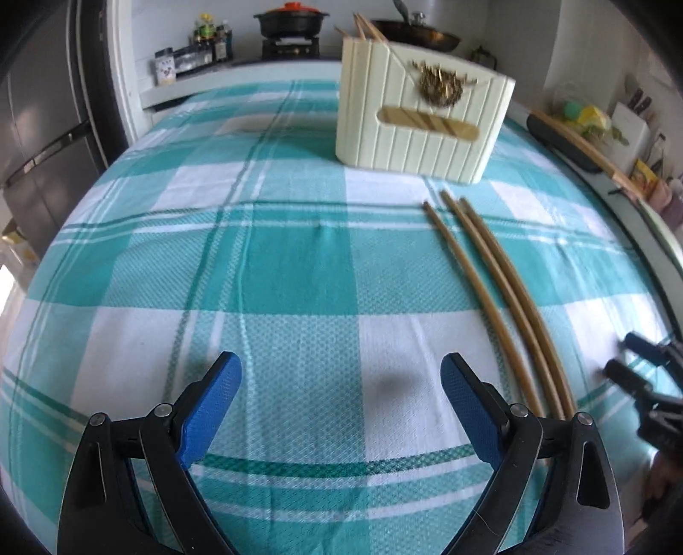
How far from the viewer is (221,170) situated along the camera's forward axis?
22.4cm

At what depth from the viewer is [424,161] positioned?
0.728ft

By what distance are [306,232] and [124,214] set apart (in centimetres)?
18.4

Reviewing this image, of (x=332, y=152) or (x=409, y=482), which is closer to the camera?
(x=409, y=482)

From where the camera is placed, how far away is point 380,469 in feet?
0.304

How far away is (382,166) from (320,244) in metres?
0.116

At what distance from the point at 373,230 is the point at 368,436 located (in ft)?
0.432

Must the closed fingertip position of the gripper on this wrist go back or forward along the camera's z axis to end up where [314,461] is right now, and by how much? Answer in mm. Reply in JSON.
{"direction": "back", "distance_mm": 37}

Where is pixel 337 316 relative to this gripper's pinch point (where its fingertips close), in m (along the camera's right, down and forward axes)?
(-0.001, -0.017, 0.008)

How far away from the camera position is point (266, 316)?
13.6 cm

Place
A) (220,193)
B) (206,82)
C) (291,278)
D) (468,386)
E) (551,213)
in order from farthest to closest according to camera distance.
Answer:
(206,82)
(551,213)
(220,193)
(291,278)
(468,386)

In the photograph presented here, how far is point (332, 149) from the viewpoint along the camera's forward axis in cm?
25.8

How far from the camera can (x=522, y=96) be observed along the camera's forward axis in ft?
2.043

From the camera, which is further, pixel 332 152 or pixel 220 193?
pixel 332 152

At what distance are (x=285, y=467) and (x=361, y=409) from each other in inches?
1.72

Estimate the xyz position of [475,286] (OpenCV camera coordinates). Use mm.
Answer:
(87, 2, 153)

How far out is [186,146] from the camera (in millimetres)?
266

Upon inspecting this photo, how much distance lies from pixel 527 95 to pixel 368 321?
3.580 feet

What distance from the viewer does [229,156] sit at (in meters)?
0.242

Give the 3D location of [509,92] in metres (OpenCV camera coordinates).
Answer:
(0.152, -0.170, 0.151)

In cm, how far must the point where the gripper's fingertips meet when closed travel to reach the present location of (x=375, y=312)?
2.9

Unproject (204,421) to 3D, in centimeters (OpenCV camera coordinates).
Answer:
(-4.6, 4.7, 7.2)

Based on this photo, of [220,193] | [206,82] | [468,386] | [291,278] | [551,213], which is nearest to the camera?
[468,386]

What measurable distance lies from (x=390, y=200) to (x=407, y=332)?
0.383ft

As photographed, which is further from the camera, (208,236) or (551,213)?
(551,213)

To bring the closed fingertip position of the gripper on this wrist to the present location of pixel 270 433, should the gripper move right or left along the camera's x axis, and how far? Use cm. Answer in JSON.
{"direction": "left", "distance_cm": 3.0}

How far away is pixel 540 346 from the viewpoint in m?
0.130
